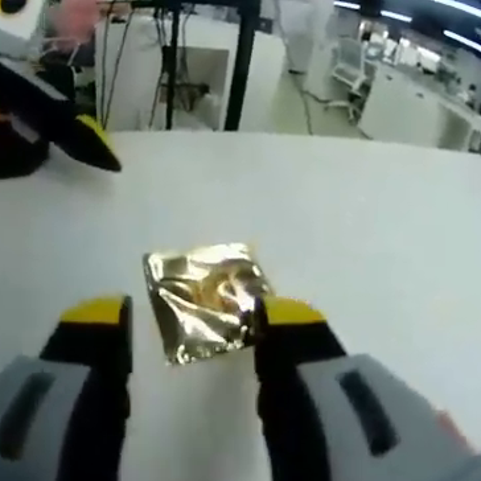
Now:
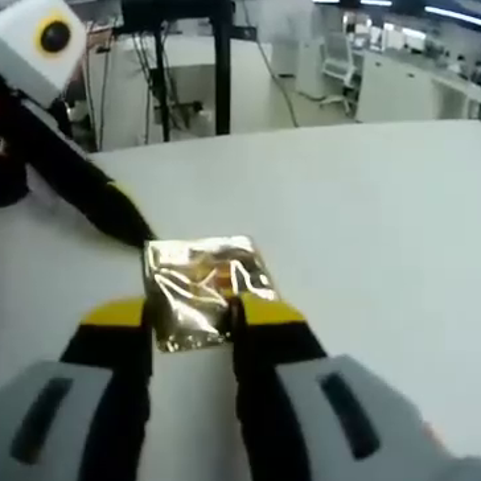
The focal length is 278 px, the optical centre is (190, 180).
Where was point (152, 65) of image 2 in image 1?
[166, 42]
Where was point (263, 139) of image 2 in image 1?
[281, 142]
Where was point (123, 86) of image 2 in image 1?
[134, 58]
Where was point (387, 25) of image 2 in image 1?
[403, 40]
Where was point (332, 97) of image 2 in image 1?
[338, 101]
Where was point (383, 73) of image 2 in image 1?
[393, 87]
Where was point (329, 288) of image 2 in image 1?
[337, 304]
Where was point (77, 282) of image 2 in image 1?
[95, 272]
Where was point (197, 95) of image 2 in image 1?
[205, 78]
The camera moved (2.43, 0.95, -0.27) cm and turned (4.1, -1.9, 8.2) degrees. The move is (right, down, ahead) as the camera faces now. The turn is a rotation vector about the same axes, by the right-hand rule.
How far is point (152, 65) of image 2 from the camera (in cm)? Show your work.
Same point in image 1: (166, 42)
Lens distortion: too large to triangulate
Depth by eye ≈ 149.9 cm
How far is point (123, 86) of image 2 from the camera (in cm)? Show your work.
Same point in image 1: (134, 58)
Lens distortion: too large to triangulate
Depth by eye ≈ 153.5 cm
